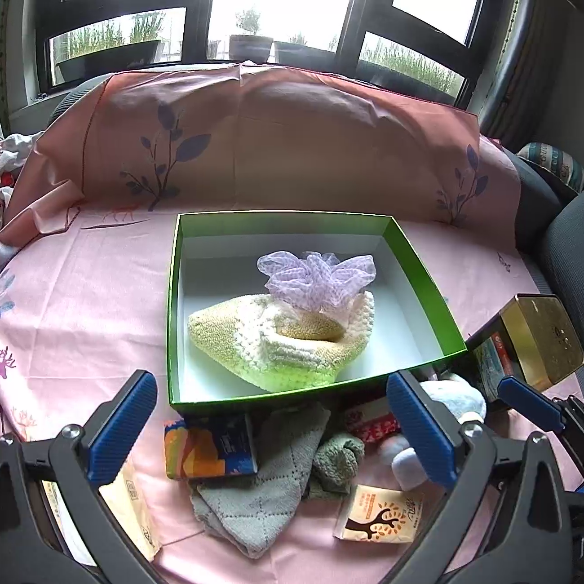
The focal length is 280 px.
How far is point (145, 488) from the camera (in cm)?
17.5
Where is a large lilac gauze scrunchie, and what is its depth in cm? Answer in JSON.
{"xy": [320, 282], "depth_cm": 23.8}
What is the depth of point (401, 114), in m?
0.41
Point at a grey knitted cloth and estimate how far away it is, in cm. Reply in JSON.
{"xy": [245, 510], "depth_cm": 15.9}
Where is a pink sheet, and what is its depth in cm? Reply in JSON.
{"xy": [73, 313], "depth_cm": 25.5}
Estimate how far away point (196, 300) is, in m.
0.30
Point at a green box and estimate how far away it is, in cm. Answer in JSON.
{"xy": [218, 248], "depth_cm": 32.5}
